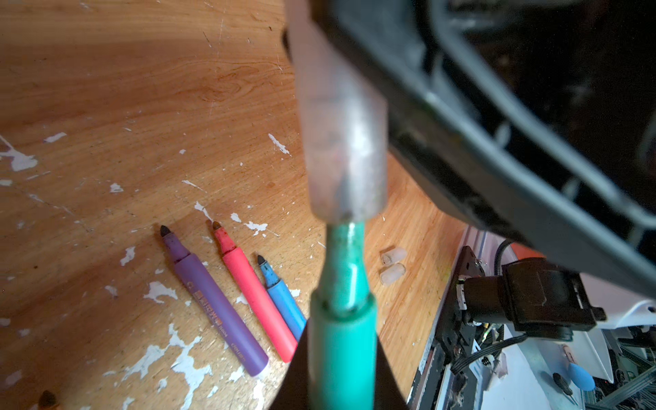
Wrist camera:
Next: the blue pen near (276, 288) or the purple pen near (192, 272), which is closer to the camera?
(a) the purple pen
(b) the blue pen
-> a
